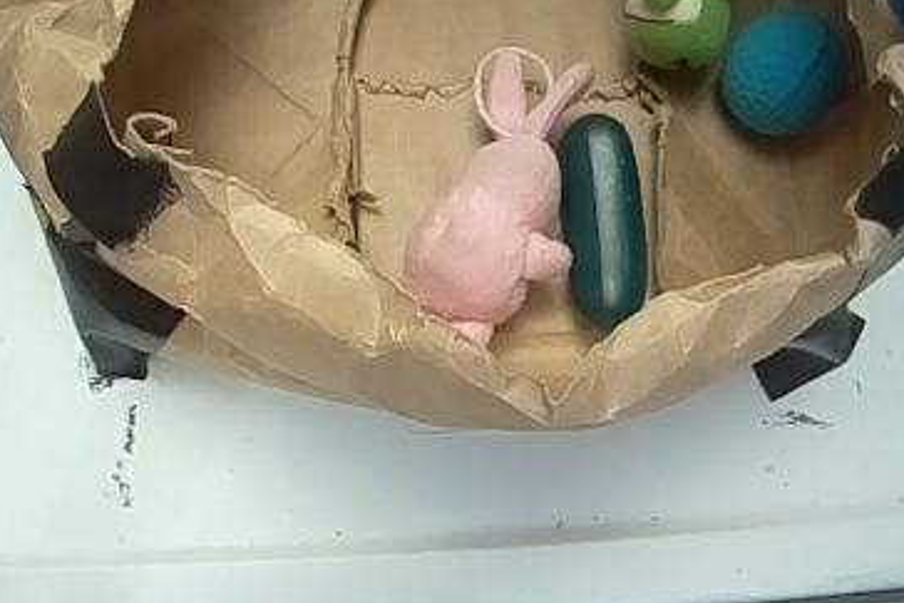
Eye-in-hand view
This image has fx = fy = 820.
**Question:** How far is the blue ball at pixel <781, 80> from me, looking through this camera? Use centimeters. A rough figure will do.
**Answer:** About 26 cm.

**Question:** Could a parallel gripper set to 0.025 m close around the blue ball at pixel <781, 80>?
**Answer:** no

